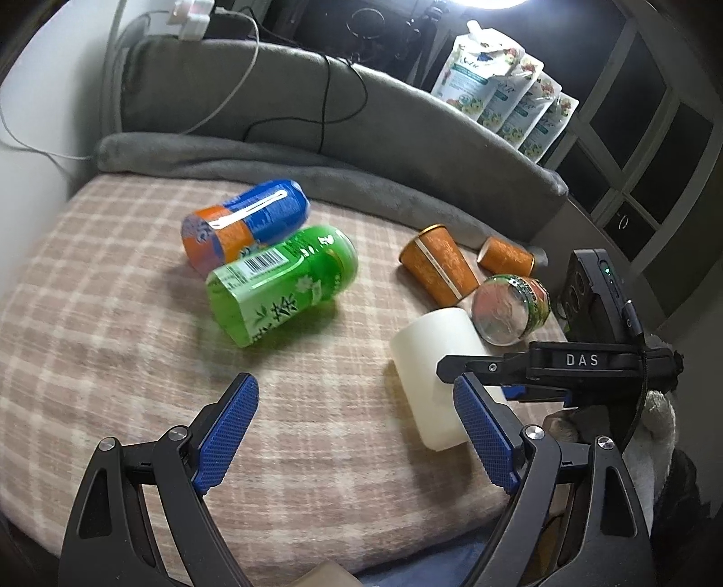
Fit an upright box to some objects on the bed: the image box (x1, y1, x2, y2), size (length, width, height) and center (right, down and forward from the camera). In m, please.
1. green plastic bottle: [206, 225, 358, 347]; [0.108, 0.052, 0.060]; [-0.057, -0.004, 0.205] m

